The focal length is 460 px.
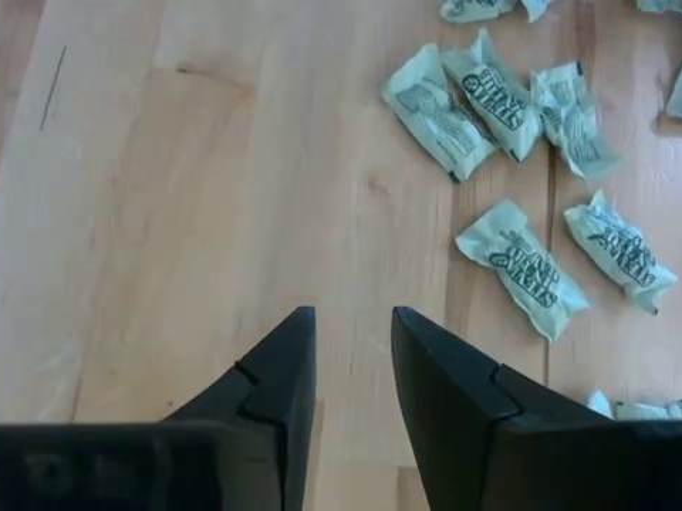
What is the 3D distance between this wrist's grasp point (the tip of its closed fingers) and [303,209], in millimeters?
86

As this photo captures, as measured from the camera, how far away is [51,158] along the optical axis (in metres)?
0.17

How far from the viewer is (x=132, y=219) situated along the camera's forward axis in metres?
0.17

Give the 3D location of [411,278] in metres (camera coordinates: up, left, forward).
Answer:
(-0.009, -0.028, 0.187)

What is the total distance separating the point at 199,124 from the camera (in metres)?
0.18

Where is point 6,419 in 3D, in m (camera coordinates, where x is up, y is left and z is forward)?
(-0.056, 0.115, 0.152)

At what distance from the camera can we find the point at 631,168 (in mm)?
216

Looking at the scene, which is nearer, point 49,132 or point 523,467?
point 523,467

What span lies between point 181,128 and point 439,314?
127 millimetres

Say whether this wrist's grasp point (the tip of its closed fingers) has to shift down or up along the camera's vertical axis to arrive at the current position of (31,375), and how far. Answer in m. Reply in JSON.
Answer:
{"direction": "down", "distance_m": 0.024}

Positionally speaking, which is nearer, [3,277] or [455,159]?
[3,277]

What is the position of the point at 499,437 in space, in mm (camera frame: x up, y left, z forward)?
(-24, -21, 62)

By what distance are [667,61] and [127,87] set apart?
0.25 m

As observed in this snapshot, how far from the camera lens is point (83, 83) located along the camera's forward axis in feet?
0.58

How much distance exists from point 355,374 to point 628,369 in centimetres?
11.6

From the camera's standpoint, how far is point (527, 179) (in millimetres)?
205

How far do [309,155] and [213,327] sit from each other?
0.08 metres

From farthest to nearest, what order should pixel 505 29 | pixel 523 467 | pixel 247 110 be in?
1. pixel 505 29
2. pixel 247 110
3. pixel 523 467

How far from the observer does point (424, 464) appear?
0.296 feet

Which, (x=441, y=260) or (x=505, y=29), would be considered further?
(x=505, y=29)

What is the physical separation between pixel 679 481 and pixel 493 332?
0.16 metres

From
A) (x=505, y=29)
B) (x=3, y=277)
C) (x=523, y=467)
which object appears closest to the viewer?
(x=523, y=467)

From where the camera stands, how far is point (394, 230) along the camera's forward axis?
0.623 feet

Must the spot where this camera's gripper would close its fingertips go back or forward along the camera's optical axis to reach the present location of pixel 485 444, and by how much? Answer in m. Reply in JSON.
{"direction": "back", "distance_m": 0.043}

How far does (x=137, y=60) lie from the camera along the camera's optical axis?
18.3cm

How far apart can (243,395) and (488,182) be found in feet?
0.54

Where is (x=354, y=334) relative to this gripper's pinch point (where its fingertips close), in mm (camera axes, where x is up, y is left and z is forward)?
(-12, 0, 70)
